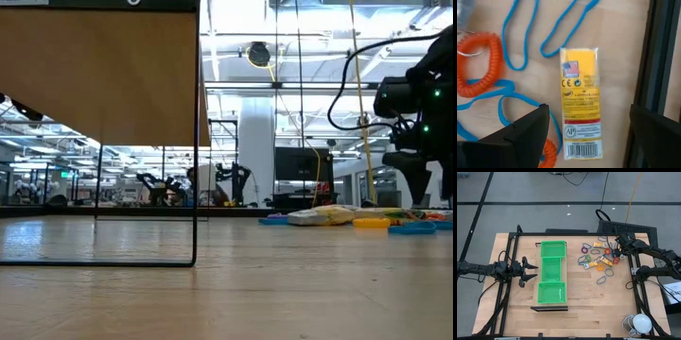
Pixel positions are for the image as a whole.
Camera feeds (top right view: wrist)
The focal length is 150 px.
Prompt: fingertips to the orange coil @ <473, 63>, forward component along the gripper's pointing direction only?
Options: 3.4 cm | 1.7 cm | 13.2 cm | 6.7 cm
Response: 3.4 cm

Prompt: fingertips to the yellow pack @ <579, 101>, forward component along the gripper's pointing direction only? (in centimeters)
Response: 1.5 cm

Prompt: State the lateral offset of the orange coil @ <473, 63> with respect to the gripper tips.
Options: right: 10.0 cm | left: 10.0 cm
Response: left: 10.0 cm

